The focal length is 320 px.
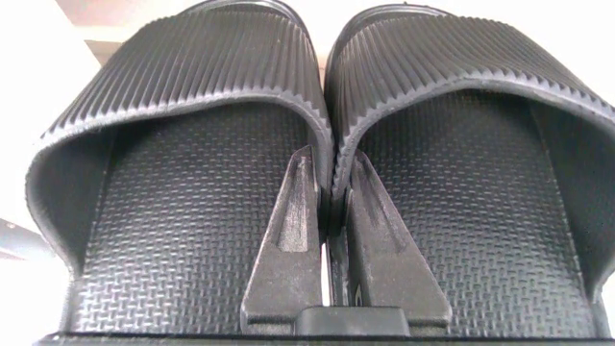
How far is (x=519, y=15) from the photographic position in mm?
378

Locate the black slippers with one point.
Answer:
[192, 192]
